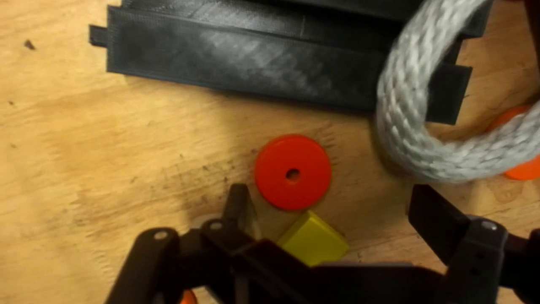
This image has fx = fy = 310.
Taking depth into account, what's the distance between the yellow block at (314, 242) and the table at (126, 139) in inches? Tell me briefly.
I'd say 4.1 inches.
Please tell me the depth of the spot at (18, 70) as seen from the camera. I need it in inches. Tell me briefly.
5.3 inches, roughly.
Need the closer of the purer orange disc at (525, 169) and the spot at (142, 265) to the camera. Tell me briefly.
the spot at (142, 265)
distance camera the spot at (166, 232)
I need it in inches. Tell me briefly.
About 4.2 inches.
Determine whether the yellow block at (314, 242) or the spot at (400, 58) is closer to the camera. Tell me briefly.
The spot at (400, 58) is nearer.
